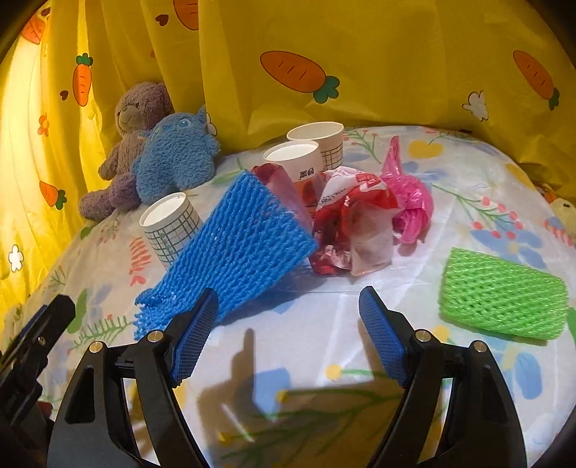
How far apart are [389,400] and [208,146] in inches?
17.74

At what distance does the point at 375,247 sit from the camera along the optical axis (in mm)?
152

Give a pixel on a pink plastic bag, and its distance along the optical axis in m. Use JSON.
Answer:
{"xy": [410, 202], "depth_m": 0.167}

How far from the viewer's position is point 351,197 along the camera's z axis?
0.13m

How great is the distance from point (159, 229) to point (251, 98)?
0.32m

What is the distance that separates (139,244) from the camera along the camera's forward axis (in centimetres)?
29.2

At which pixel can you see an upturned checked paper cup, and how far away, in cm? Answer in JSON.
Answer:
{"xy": [171, 227], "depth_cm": 16.7}

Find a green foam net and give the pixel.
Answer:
(500, 295)

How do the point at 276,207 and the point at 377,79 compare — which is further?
the point at 377,79

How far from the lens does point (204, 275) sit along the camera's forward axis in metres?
0.16

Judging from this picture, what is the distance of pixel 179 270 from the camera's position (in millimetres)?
168

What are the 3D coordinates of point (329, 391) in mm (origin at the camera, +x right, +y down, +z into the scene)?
(26, 94, 109)

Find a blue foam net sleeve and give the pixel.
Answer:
(238, 245)

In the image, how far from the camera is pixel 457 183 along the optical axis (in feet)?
0.72

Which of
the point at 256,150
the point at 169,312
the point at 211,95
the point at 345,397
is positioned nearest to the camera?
the point at 345,397

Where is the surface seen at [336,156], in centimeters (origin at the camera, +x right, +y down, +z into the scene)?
(5.8, -9.2, 24.3)

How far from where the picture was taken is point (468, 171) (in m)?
0.22

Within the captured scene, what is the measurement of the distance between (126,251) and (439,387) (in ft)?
1.27

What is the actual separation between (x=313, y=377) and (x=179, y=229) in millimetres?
151

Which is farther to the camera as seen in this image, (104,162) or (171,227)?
(104,162)

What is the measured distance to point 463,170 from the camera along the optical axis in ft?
0.75
